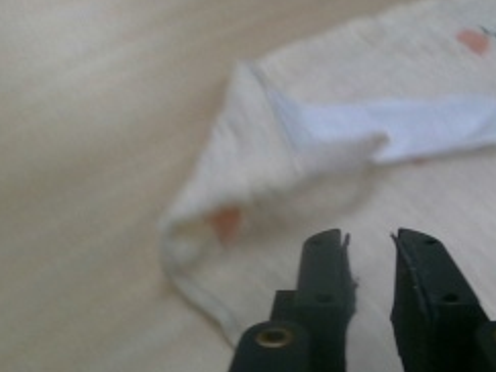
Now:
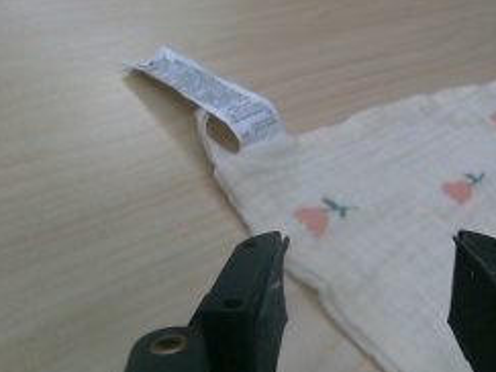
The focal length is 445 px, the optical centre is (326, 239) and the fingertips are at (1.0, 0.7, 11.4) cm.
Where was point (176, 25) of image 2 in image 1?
out of view
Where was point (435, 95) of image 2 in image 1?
[382, 15]
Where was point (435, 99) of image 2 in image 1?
[383, 21]
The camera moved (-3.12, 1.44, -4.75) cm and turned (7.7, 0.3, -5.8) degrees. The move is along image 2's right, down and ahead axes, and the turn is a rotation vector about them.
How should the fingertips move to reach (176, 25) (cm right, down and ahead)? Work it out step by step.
In image 1: out of view, so can't triangulate
Estimated depth ≈ 25.7 cm
Right of the camera ≈ -8.8 cm
Down from the camera ≈ -12.5 cm
From the fingertips = (right, down, depth) - fingertips = (-8.8, -12.5, 25.7) - (1.0, 0.7, 11.4) = (-9.8, -13.2, 14.3) cm
Would the fingertips close on that exact spot? no
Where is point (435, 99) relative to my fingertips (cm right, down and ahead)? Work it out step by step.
In image 1: (383, 21)
Lens distortion: small
Without the rotation = (383, 21) rotated by (-7.7, -0.3, 5.8) degrees = (395, 97)
Disparity in x = 395 - 435 = -40 px
Pixels from centre = 395 - 326 = 69 px
Depth = (focal length * move right - pixels from centre * move ahead) / disparity = (445 * (-3.12) - 69 * (-4.75)) / (-40) = (-1388.4 - (-327.75)) / (-40) = -1060.65 / (-40) = 26.5 cm
Right of the camera = (x - centre x) * depth / focal length = (435 - 326) * 26.5 / 445 = 6.5 cm
Down from the camera = (y - centre y) * depth / focal length = (99 - 239) * 26.5 / 445 = -8.3 cm
From the fingertips = (right, down, depth) - fingertips = (6.5, -8.3, 26.5) - (1.0, 0.7, 11.4) = (5.5, -9.0, 15.1) cm
Would the fingertips close on that exact spot? no
